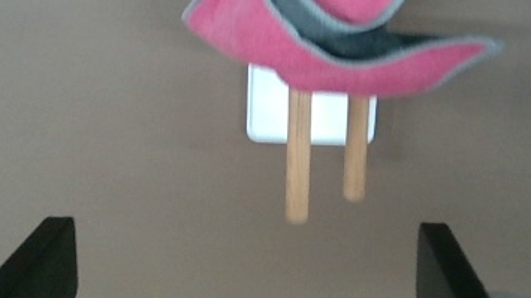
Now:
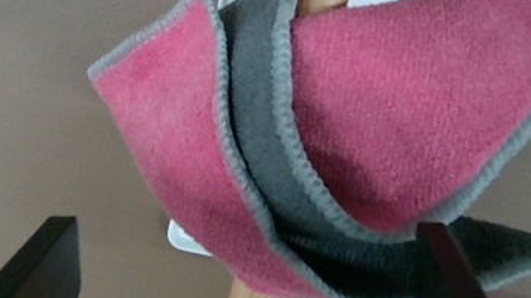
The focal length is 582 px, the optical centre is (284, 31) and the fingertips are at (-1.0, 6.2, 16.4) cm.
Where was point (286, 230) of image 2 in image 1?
[304, 39]
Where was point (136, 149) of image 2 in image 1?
[221, 41]
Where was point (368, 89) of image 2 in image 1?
out of view
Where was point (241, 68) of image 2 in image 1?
out of view
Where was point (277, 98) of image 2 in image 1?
out of view
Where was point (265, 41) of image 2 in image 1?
out of view
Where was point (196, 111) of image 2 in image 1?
out of view
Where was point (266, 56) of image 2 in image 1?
out of view
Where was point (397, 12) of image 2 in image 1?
out of view
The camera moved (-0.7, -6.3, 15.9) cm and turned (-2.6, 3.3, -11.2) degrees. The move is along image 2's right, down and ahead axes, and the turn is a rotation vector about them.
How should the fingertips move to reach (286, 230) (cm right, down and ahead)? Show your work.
Match in image 1: (304, 39)
Lens distortion: small
Corrected for the turn = (304, 39) rotated by (2.6, -3.3, 11.2) degrees = (271, 13)
Disparity in y = 13 - 230 = -217 px
Pixels from centre = 13 - 31 = -18 px
Depth = (focal length * move down - pixels from centre * move ahead) / disparity = (582 * (-6.3) - (-18) * 15.9) / (-217) = (-3666.6 - (-286.2)) / (-217) = -3380.4 / (-217) = 15.6 cm
Right of the camera = (x - centre x) * depth / focal length = (286 - 284) * 15.6 / 582 = 0.1 cm
Down from the camera = (y - centre y) * depth / focal length = (230 - 31) * 15.6 / 582 = 5.3 cm
Offset = (right, down, depth) - fingertips = (0.1, 5.3, 15.6) - (-1.0, 6.2, 16.4) = (1.1, -0.9, -0.8) cm
Between the fingers? yes
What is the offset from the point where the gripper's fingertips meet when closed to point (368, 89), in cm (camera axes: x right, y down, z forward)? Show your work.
Match in image 1: out of view, so can't triangulate
Estimated depth: about 15.6 cm
Right of the camera = (x - centre x) * depth / focal length = (368 - 284) * 15.6 / 582 = 2.3 cm
Down from the camera = (y - centre y) * depth / focal length = (89 - 31) * 15.6 / 582 = 1.6 cm
Offset = (right, down, depth) - fingertips = (2.3, 1.6, 15.6) - (-1.0, 6.2, 16.4) = (3.3, -4.6, -0.8) cm
Between the fingers? no
